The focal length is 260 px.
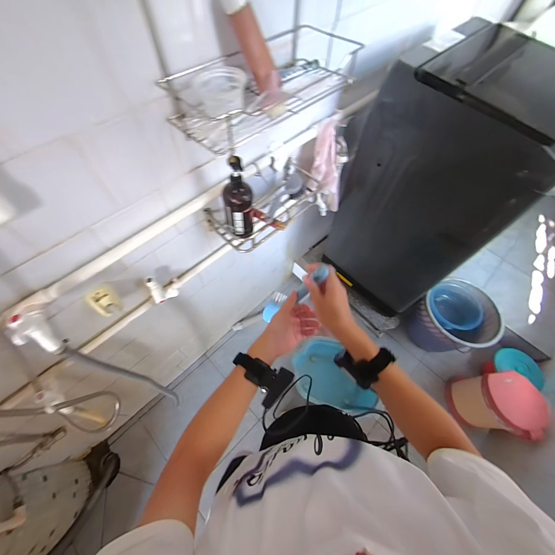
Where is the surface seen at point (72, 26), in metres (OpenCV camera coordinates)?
(-0.249, -0.305, 0.311)

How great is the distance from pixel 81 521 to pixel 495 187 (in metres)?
1.84

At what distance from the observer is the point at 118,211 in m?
0.50

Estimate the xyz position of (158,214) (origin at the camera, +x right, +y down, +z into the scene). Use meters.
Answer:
(-0.266, -0.141, 0.574)

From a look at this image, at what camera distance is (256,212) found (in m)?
0.66

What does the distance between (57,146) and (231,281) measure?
0.75 m

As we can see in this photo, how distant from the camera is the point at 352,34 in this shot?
1.15 meters

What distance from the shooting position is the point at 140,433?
1.22 meters

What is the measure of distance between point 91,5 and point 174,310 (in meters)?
0.74

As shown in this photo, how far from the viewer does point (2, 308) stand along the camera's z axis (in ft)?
1.44

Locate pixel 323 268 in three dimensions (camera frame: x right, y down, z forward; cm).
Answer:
(7.3, -1.4, 40.4)

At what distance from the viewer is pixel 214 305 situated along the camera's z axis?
1.13 m

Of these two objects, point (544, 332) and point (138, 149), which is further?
point (544, 332)

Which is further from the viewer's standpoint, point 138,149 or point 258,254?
point 258,254

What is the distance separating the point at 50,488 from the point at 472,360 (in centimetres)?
190.6

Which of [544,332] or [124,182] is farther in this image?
[544,332]

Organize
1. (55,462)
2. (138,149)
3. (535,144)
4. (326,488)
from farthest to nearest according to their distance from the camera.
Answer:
1. (55,462)
2. (535,144)
3. (138,149)
4. (326,488)

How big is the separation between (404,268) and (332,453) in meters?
0.91

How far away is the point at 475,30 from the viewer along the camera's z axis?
31.44 inches

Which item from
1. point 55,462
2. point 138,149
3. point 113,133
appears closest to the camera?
point 113,133

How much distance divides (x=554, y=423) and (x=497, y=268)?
82.0cm

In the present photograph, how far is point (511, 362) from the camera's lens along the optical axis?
3.989 ft

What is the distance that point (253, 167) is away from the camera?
657 mm
